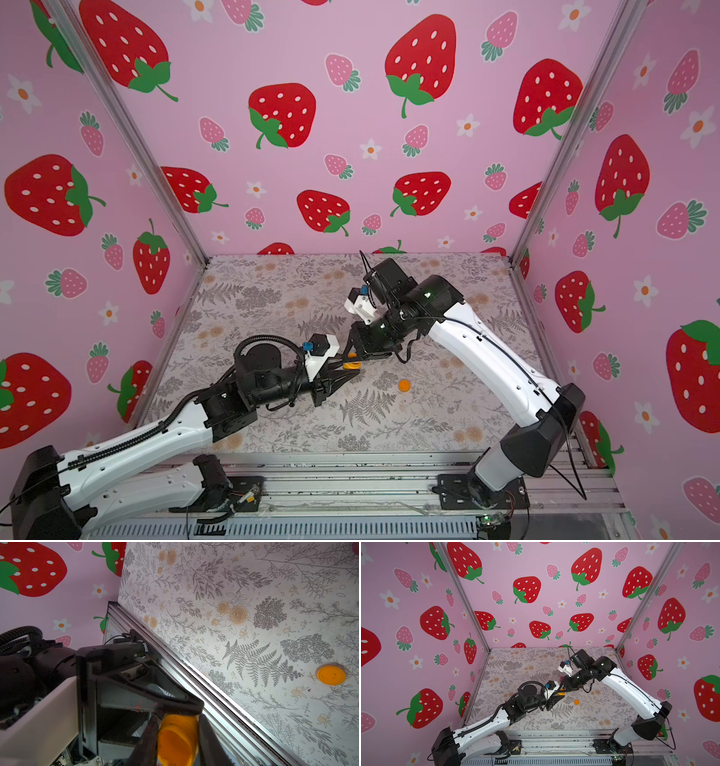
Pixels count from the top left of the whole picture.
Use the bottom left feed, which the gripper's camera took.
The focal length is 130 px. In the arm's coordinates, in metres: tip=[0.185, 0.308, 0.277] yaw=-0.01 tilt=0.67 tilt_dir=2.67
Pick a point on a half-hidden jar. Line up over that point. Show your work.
Half-hidden jar: pixel (177, 740)
Where the gripper would land: (178, 723)
Offset right in the image ≈ 0.009 m
Offset up in the image ≈ 0.002 m
Image right, in the arm's axes = (cos(yaw), sin(yaw)) = (cos(-0.01), sin(-0.01)) = (1.000, -0.010)
Image up, in the arm's axes = (-sin(yaw), cos(yaw)) = (0.010, 1.000)
Move = offset right × image right + offset up × image up = 0.009 × (1.000, -0.010) + 0.002 × (0.010, 1.000) = (0.009, 0.002) m
Target = tip + move = (0.185, 0.308) + (0.009, 0.002) = (0.194, 0.310) m
Length of the move = √(0.009² + 0.002²) = 0.009 m
Lined up already (within 0.02 m)? 0.009 < 0.02, so yes
